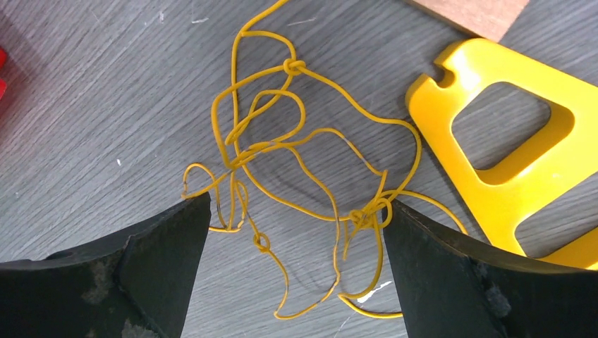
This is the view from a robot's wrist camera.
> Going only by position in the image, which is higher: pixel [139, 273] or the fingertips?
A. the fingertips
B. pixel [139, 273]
A. the fingertips
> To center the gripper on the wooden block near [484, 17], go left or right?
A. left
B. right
B. right
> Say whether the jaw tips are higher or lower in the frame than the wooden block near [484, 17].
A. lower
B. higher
A. lower
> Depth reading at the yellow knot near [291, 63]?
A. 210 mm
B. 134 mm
B. 134 mm
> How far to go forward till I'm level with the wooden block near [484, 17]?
24 mm
